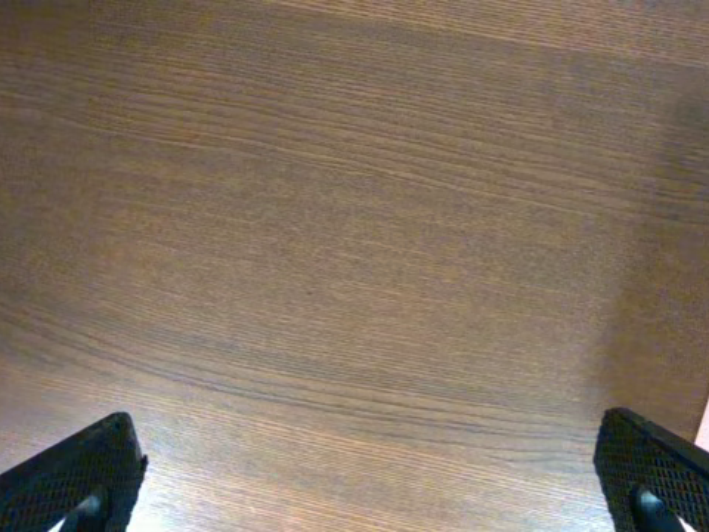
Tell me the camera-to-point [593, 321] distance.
30.8cm

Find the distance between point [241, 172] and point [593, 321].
25.7cm

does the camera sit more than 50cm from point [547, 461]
no

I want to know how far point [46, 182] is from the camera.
35.1cm

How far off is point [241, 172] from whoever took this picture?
33.5cm

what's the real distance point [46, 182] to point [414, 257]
26.8cm

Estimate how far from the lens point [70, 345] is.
34.9cm

